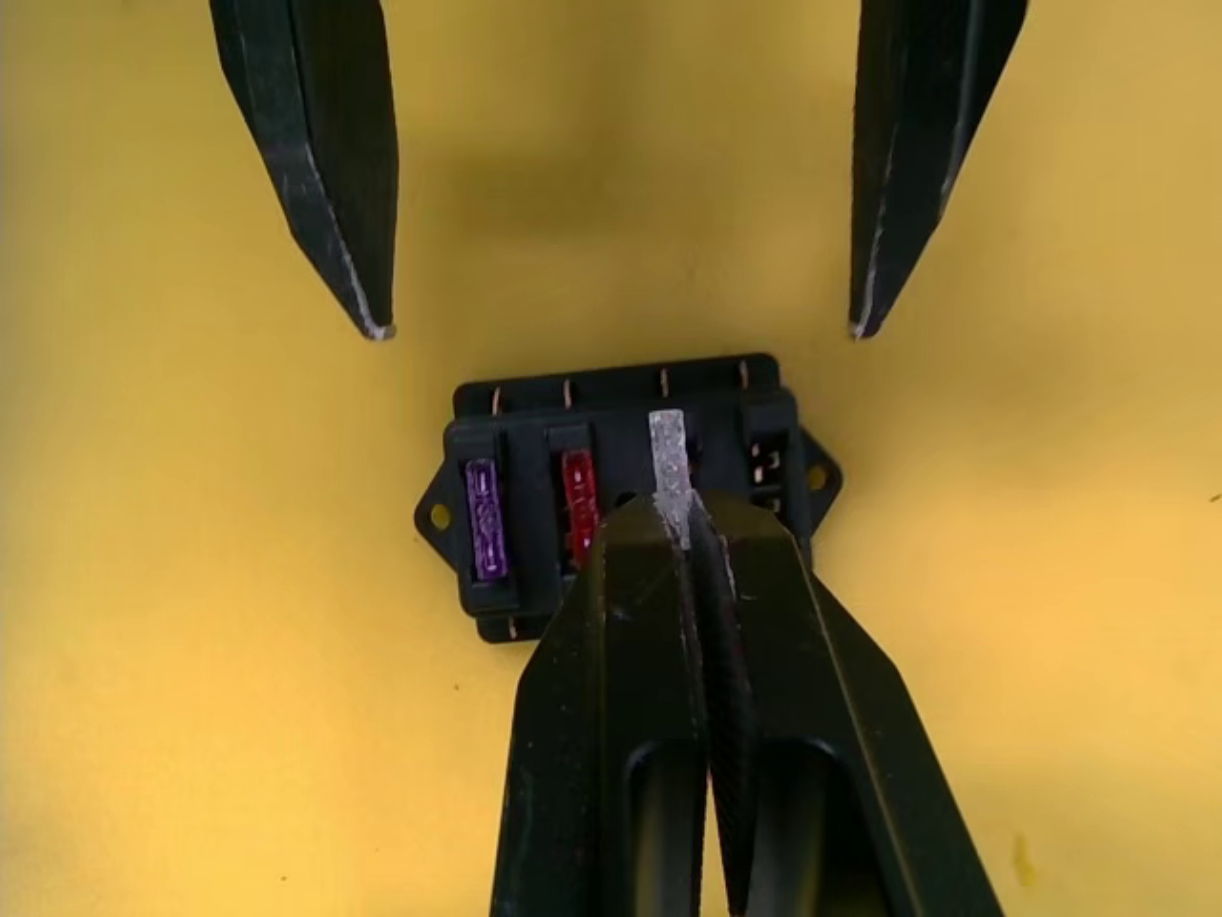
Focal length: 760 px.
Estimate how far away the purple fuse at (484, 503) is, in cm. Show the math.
Actual span ≈ 2.2 cm
Opposite edges: (479, 459), (493, 580)
Span in the image = √((493 - 479)² + (580 - 459)²) = 122 px
Distance from the camera = focal length · actual span / span in the image = 760 · 2.2 / 122 = 13.7 cm
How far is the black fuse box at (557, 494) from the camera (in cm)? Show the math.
Actual span ≈ 7.6 cm
Opposite edges: (420, 533), (799, 426)
Span in the image = √((799 - 420)² + (533 - 426)²) = 394 px
Distance from the camera = focal length · actual span / span in the image = 760 · 7.6 / 394 = 14.7 cm
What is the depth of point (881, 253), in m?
0.100
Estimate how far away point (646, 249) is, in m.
0.159
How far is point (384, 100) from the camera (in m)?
0.115
